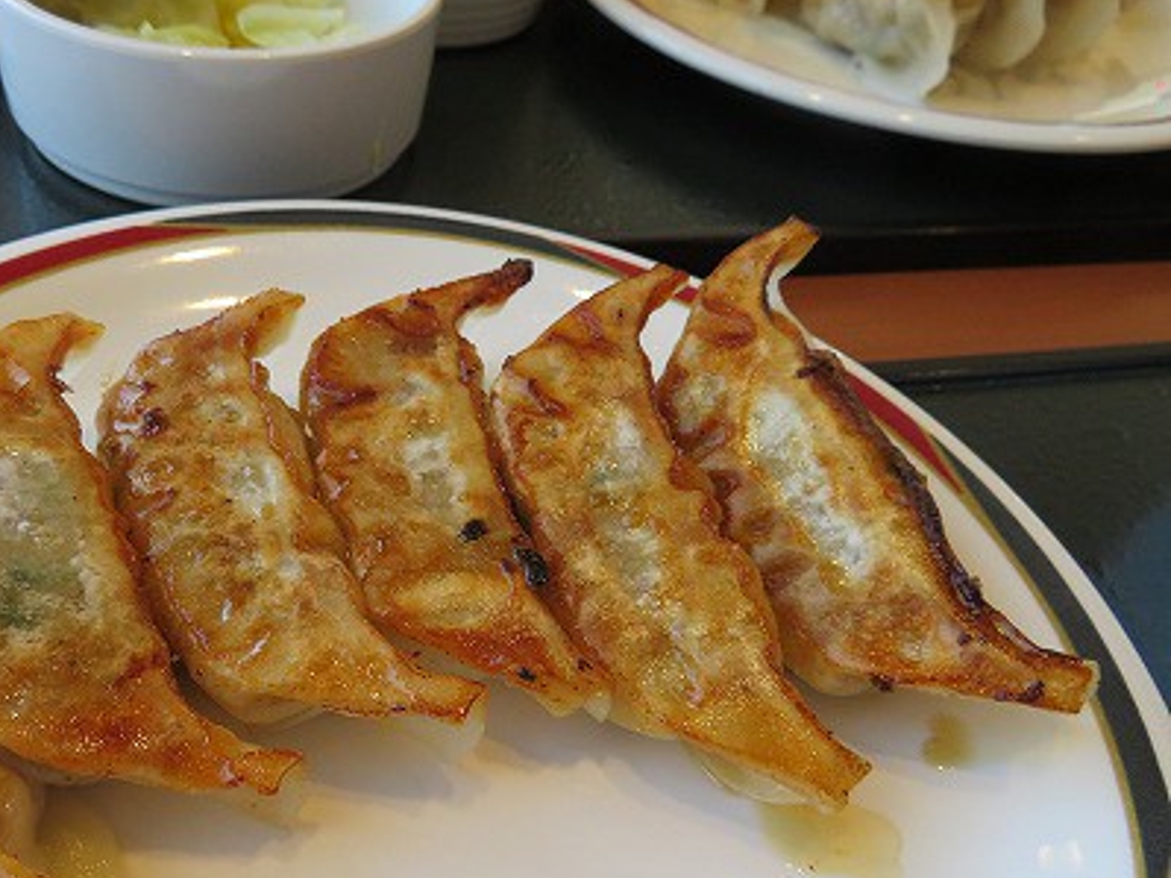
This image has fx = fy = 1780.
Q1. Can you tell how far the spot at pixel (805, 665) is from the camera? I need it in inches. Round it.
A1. Approx. 10 inches.

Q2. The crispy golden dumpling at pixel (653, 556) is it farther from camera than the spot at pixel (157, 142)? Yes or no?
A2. No.

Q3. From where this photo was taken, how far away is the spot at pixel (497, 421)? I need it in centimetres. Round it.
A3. Approx. 27 centimetres.

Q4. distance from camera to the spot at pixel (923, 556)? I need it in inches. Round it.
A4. Approx. 10 inches.

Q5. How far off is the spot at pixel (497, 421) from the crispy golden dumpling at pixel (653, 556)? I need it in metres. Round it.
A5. Approx. 0.03 metres.

